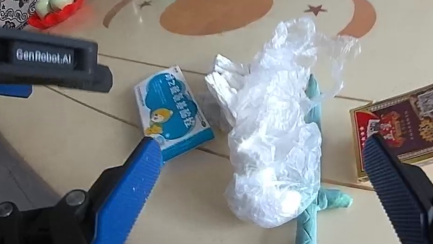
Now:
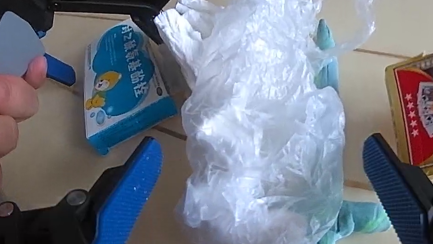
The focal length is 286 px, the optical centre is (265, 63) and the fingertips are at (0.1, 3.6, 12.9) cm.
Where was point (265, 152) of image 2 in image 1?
[277, 158]
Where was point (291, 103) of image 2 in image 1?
[291, 131]
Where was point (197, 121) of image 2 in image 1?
[239, 141]
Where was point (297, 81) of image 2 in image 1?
[294, 119]
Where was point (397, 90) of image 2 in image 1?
[355, 124]
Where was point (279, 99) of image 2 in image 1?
[284, 129]
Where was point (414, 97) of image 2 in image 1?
[365, 128]
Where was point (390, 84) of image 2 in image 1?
[352, 120]
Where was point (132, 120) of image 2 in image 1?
[184, 143]
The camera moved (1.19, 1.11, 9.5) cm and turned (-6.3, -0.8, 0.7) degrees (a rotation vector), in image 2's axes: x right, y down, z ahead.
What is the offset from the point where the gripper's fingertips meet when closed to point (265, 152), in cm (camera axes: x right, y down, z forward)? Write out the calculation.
Same point in image 1: (277, 158)
Lens distortion: too large to triangulate
Depth: about 10.2 cm
Right of the camera = (x - centre x) * depth / focal length = (265 - 265) * 10.2 / 286 = 0.0 cm
Down from the camera = (y - centre y) * depth / focal length = (152 - 63) * 10.2 / 286 = 3.2 cm
Offset = (right, down, depth) - fingertips = (0.0, 3.2, 10.2) - (0.1, 3.6, 12.9) = (-0.1, -0.4, -2.7) cm
Between the fingers? maybe
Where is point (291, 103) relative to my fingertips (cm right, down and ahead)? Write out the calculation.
Same point in image 1: (291, 131)
Lens distortion: small
With the camera's turn undone = (291, 131) rotated by (6.3, 0.8, -0.7) degrees = (295, 98)
Parallax in y = 98 - 103 = -5 px, too small to triangulate
Depth: about 11.2 cm
Right of the camera = (x - centre x) * depth / focal length = (291 - 265) * 11.2 / 286 = 1.0 cm
Down from the camera = (y - centre y) * depth / focal length = (103 - 63) * 11.2 / 286 = 1.6 cm
Offset = (right, down, depth) - fingertips = (1.0, 1.6, 11.2) - (0.1, 3.6, 12.9) = (0.9, -2.0, -1.7) cm
Between the fingers? no
